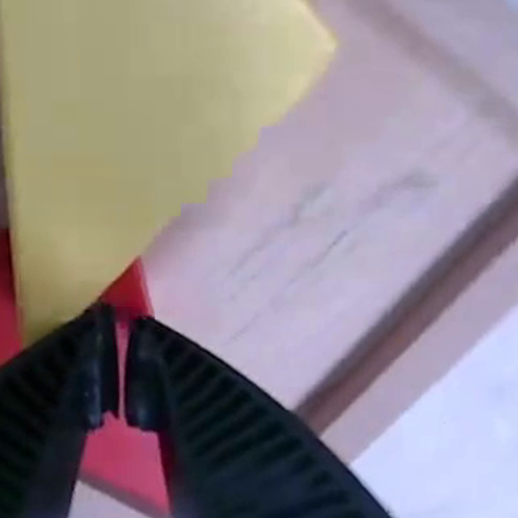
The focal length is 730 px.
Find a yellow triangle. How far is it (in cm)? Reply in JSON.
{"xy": [160, 37], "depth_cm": 11.0}
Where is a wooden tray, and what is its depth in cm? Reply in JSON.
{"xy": [454, 157], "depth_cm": 12.5}
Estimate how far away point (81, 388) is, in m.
0.114
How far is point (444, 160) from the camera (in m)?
0.125
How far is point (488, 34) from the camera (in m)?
0.115
